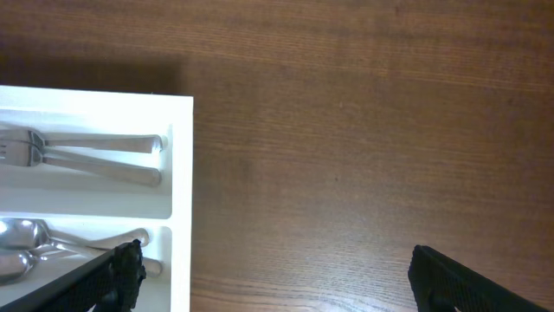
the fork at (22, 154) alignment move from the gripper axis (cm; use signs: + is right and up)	(-27.5, -5.4)
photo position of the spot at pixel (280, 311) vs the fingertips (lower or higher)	lower
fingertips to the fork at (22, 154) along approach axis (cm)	20.1
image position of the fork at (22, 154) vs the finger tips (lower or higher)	higher
